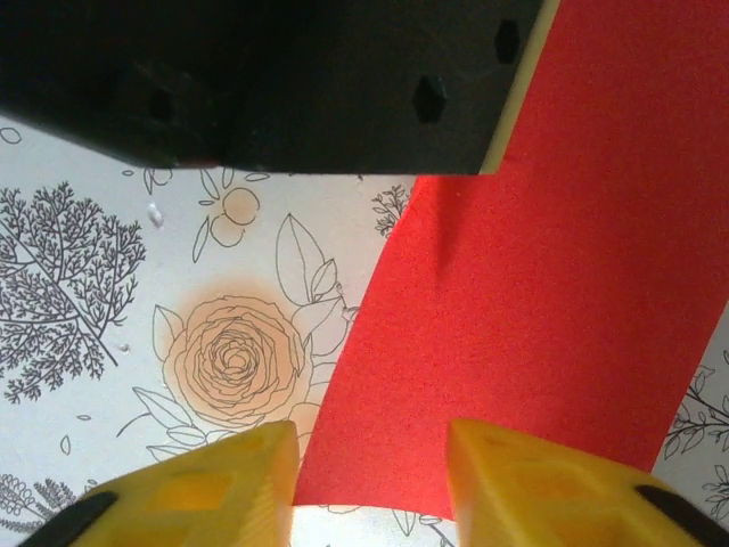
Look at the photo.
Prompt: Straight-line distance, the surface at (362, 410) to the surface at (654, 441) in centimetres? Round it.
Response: around 8 centimeters

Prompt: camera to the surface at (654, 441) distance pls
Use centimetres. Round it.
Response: around 13 centimeters

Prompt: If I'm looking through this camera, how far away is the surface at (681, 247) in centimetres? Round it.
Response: around 12 centimeters

